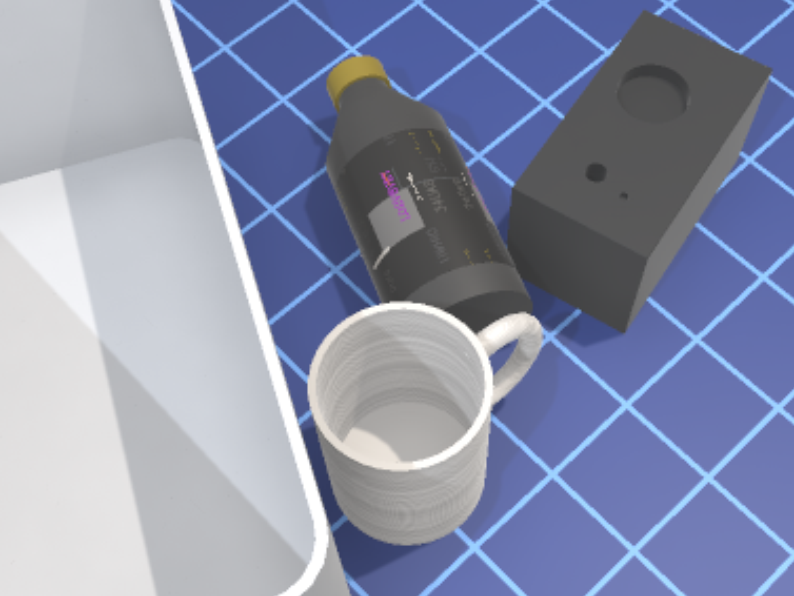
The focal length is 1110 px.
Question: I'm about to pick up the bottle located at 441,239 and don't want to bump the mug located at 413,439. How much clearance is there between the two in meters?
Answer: 0.008 m

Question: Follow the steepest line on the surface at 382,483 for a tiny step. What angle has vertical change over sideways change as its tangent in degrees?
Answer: 90°

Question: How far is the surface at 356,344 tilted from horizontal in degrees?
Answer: 90°

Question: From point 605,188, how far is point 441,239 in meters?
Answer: 0.074 m

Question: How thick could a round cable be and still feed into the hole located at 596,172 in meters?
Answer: 0.010 m

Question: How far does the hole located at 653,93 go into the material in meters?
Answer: 0.008 m

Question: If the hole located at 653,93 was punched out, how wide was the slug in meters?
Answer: 0.033 m

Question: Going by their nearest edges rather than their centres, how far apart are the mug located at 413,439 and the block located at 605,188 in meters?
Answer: 0.045 m

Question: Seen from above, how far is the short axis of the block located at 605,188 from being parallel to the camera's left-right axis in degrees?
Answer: 38°

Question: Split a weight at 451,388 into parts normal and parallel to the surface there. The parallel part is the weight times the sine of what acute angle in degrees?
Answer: 90°

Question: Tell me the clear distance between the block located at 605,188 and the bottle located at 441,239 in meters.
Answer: 0.005 m

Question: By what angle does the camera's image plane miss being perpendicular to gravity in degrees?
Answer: 29°

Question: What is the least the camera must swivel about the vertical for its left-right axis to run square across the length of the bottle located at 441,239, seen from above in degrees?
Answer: 16°

